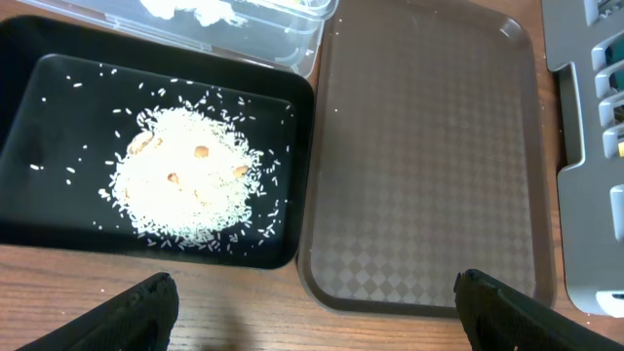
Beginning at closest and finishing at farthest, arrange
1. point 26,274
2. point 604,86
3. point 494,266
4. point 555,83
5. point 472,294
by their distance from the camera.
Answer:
point 472,294
point 26,274
point 494,266
point 604,86
point 555,83

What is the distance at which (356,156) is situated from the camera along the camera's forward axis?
348mm

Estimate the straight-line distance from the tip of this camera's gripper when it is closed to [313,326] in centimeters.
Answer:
23.1

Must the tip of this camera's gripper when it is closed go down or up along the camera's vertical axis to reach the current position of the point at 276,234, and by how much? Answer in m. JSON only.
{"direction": "down", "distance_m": 0.023}

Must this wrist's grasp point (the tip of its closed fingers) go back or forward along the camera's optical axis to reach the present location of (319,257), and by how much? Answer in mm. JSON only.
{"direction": "forward", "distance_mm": 217}

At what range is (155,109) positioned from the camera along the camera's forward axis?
0.306 meters

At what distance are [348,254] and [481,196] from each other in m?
0.182

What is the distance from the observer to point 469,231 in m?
0.359

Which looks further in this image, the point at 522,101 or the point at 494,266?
the point at 522,101

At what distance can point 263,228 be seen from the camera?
0.305 metres

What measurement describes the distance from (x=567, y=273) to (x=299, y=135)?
360 millimetres

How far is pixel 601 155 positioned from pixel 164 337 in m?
0.477

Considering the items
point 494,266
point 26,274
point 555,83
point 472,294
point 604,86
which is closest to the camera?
point 472,294

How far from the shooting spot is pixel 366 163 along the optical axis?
34.9cm

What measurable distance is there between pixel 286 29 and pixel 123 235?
0.235 m

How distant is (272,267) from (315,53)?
0.235 m

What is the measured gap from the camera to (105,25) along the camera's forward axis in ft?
1.029

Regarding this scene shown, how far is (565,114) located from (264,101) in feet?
1.335

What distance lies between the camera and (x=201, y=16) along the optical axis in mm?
314

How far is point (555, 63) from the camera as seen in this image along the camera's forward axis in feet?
1.471

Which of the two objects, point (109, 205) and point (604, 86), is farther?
point (604, 86)

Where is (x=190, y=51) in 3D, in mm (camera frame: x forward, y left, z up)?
(293, 116, 116)

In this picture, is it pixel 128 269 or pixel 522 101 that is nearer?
pixel 128 269

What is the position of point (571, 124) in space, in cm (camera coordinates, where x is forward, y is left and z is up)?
(41.3, -33.9, 6.8)

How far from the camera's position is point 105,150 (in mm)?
286

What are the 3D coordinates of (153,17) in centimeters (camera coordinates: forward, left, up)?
(31.9, 16.4, 16.2)

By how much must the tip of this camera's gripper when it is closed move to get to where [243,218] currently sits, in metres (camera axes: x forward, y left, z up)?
(0.207, 0.067, -0.007)
